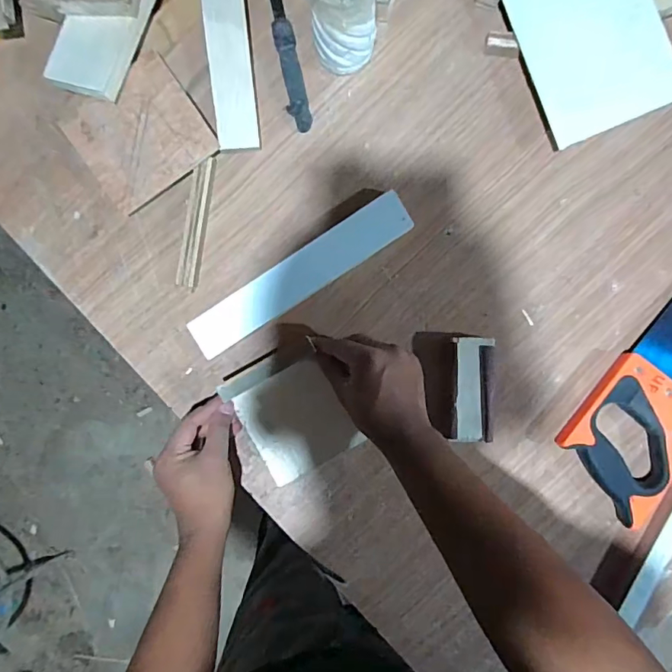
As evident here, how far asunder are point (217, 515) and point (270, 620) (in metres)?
0.269

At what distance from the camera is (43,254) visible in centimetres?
53.2

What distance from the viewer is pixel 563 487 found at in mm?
507

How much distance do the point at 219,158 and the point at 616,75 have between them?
1.324ft

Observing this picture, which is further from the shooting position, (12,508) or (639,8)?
(12,508)

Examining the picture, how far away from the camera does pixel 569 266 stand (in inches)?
19.99

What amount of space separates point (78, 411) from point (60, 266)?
904 mm

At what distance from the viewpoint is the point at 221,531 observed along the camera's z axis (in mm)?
446

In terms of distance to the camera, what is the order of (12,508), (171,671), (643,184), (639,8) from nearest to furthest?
(171,671), (639,8), (643,184), (12,508)

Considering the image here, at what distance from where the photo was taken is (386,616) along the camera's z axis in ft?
1.701

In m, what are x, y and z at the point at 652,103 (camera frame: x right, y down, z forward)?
(0.305, -0.223, 0.461)

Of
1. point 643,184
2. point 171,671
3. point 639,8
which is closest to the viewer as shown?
point 171,671

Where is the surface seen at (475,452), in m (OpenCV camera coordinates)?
(0.148, 0.125, 0.506)

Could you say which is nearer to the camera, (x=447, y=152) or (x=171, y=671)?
(x=171, y=671)

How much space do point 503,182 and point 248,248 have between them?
0.924 ft

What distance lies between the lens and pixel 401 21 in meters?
0.522

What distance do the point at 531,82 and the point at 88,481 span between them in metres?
1.334

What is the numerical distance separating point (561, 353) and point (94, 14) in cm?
59.1

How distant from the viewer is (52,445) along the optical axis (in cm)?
129.5

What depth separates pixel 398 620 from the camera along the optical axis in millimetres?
518

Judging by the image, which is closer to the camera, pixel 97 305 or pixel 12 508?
pixel 97 305

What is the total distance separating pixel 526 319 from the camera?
0.509 metres

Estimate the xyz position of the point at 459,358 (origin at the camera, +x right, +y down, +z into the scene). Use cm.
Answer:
(12.6, 2.4, 48.9)
